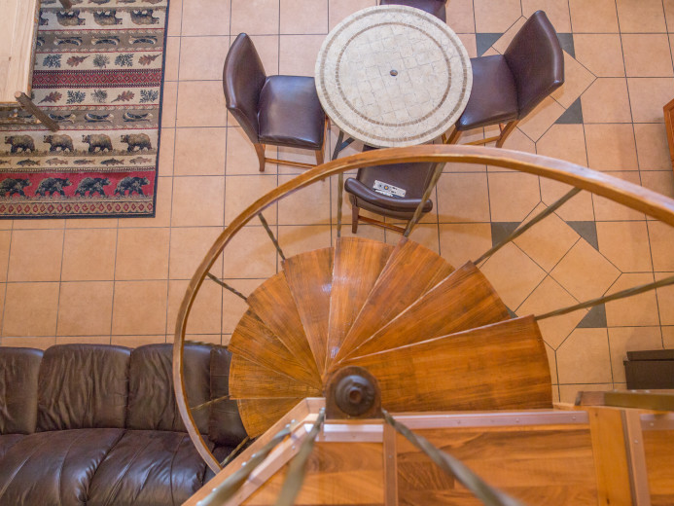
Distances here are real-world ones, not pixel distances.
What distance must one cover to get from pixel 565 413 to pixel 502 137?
2188mm

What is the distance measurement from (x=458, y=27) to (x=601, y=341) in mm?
2604

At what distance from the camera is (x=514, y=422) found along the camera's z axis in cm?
133

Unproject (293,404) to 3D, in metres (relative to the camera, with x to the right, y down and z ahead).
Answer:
(-0.22, 0.76, 2.18)

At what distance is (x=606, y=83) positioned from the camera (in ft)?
11.1

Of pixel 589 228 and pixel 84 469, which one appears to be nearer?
pixel 84 469

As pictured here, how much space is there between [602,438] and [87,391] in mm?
2721

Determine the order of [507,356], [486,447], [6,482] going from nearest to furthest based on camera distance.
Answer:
[486,447]
[507,356]
[6,482]

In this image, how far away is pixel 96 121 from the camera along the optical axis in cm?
337

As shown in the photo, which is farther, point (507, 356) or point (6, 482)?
point (6, 482)

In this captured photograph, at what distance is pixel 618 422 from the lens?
1.26 meters

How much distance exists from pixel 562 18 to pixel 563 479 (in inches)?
140

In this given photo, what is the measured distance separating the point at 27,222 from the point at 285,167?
196cm

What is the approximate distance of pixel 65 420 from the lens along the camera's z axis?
2.68m

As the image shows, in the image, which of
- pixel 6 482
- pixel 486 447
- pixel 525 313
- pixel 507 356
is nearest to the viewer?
pixel 486 447

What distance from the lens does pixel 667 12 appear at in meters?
3.46

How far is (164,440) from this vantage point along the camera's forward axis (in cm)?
256

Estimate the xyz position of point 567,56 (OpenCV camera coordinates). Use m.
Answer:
(1.84, -1.56, 3.43)

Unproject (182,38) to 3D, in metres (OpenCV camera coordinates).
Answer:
(-1.23, -1.71, 3.48)

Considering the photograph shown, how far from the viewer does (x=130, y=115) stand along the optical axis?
11.1ft

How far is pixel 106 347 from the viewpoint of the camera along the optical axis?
2.73 metres

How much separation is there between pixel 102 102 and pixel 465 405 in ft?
11.1
